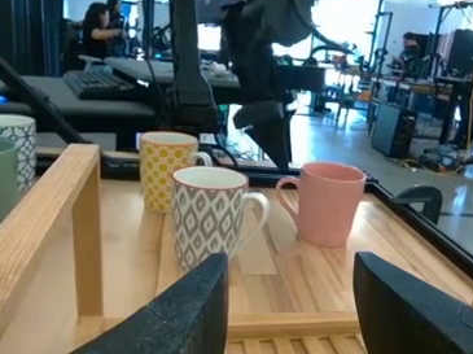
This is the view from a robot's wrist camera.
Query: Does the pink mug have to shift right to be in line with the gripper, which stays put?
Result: No.
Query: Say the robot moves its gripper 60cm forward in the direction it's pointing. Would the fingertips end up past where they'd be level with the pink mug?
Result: Yes.
